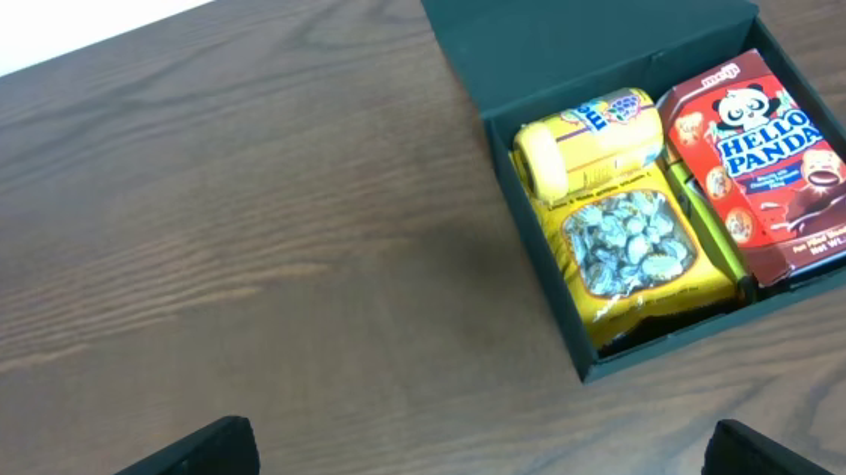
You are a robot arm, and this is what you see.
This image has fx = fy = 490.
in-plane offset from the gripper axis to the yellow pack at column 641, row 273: Right by 11.1 cm / down by 7.3 cm.
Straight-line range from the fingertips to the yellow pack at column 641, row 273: 26.1 cm.
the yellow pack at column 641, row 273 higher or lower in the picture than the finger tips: Higher.
